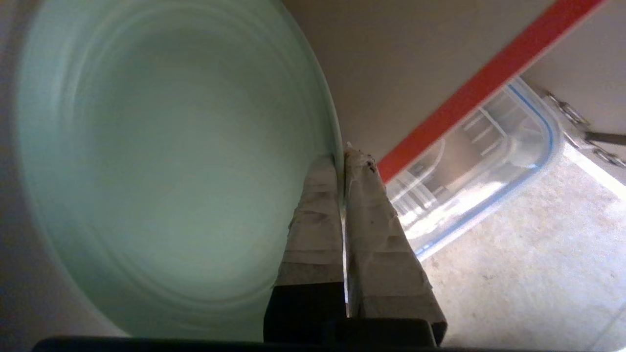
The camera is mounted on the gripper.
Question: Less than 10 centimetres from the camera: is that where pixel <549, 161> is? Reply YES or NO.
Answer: NO.

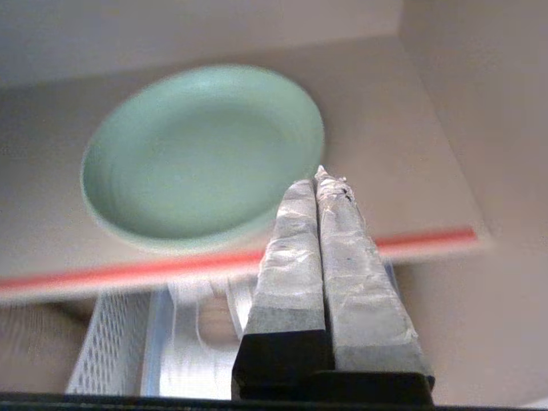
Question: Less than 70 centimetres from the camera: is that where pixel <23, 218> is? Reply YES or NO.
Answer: YES.

